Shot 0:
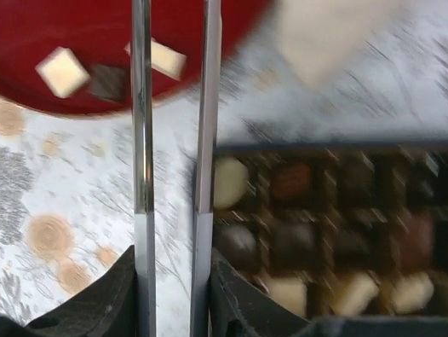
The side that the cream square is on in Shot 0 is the left.
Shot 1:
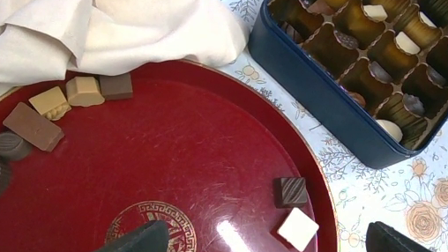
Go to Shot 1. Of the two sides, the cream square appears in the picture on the right.
